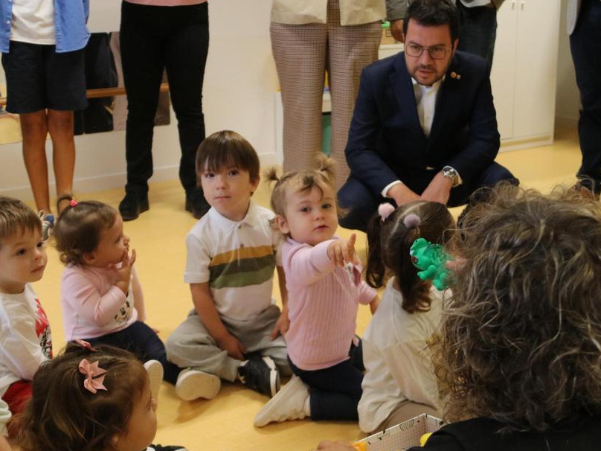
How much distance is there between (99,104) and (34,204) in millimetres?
590

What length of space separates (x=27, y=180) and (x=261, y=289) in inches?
87.0

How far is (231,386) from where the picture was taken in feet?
7.93

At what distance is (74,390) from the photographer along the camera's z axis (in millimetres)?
1460

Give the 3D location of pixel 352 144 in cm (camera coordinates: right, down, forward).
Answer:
(19, -30, 313)

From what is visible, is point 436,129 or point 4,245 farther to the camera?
point 436,129

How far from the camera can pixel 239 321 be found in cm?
245

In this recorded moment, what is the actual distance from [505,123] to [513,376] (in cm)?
414

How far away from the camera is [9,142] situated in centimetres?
406

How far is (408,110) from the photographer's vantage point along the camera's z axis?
3030 mm

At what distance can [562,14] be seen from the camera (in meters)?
5.40

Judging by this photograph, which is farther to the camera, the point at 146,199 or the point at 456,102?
the point at 146,199

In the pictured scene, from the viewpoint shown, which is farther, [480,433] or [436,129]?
[436,129]

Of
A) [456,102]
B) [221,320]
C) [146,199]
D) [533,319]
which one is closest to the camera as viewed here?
[533,319]

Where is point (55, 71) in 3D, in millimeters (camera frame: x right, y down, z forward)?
(-1027, -644, 3571)

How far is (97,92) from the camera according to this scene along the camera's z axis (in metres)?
4.09

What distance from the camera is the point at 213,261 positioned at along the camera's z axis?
238 cm

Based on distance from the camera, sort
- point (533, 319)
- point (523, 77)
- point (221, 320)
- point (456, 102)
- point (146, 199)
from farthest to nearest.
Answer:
point (523, 77), point (146, 199), point (456, 102), point (221, 320), point (533, 319)

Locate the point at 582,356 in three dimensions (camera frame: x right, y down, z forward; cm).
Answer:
(34, 16, 103)

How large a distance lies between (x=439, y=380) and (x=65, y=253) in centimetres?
133

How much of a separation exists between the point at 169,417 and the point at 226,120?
2545mm

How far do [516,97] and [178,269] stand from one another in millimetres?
2649

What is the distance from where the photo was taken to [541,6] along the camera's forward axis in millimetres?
4967
